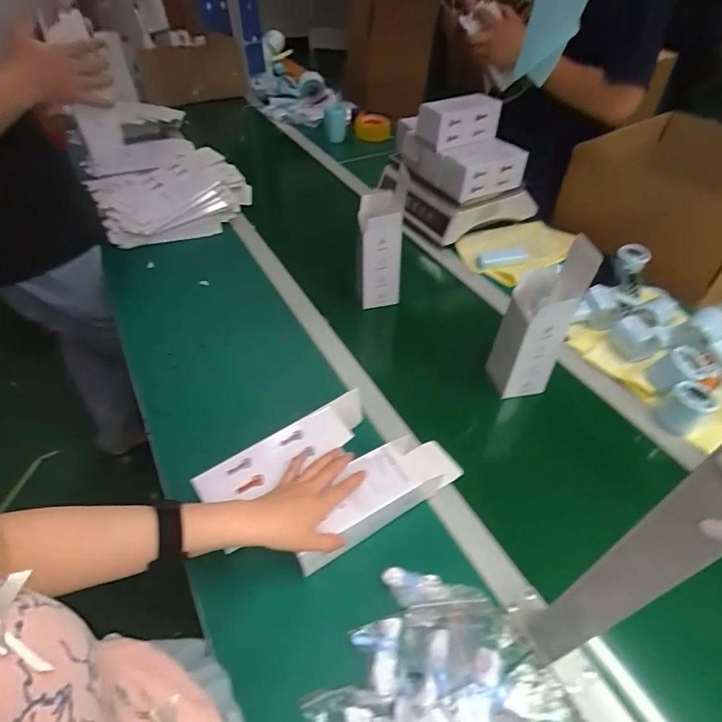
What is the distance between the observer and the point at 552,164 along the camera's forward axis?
1.047 m

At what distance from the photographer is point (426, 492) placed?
0.564m

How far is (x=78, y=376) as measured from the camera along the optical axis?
149.6cm

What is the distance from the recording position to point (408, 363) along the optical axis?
1.293m

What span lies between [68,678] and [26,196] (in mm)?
1068

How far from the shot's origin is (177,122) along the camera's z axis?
143.7 centimetres

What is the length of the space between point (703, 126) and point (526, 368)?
1047 mm

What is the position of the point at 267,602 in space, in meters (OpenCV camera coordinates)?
(-0.109, 0.281, 0.519)

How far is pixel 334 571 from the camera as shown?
534 millimetres

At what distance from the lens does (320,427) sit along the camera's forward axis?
0.587 m

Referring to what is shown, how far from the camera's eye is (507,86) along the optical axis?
103.0 cm

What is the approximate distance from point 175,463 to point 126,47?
4.943 feet

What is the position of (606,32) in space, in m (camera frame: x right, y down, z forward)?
(0.489, -0.653, 0.887)

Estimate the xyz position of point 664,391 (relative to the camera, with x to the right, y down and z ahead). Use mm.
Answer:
(475, 47, 697)

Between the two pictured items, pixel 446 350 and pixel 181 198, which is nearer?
pixel 181 198

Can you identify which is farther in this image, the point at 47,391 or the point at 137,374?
the point at 47,391

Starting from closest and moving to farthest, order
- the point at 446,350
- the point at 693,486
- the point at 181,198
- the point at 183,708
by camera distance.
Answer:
1. the point at 693,486
2. the point at 183,708
3. the point at 181,198
4. the point at 446,350

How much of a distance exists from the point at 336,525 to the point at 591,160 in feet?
3.935

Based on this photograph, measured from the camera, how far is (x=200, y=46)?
1488mm

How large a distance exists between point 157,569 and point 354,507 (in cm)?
24.1

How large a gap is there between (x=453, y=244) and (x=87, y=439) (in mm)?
1354

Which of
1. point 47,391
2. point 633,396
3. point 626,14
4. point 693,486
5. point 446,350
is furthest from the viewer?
point 47,391

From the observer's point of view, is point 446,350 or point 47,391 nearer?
point 446,350
